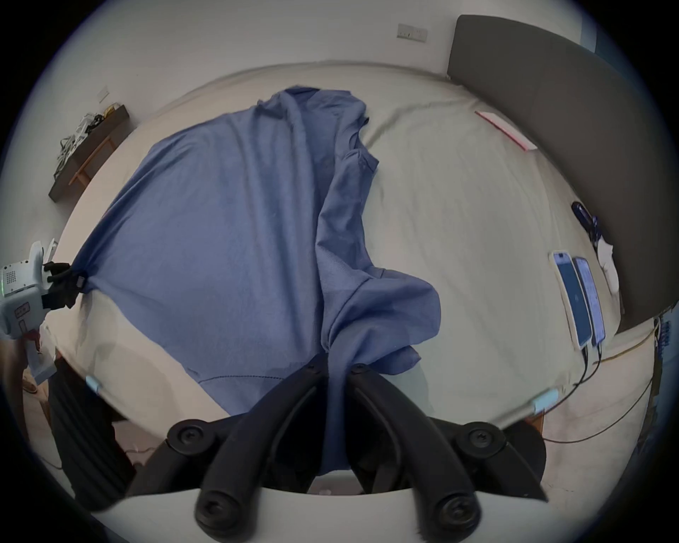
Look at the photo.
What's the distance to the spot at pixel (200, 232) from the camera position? Around 19.4 centimeters.
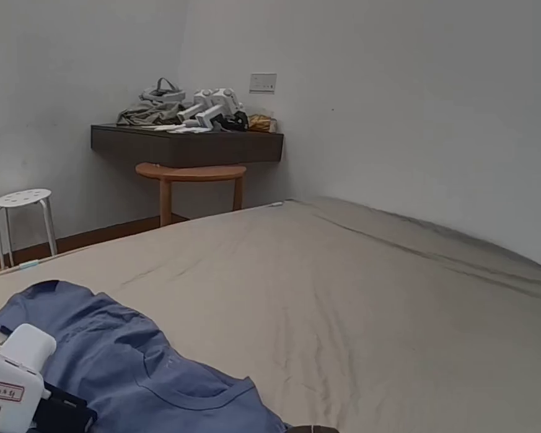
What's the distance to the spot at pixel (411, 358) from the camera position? Around 50.5 centimeters.
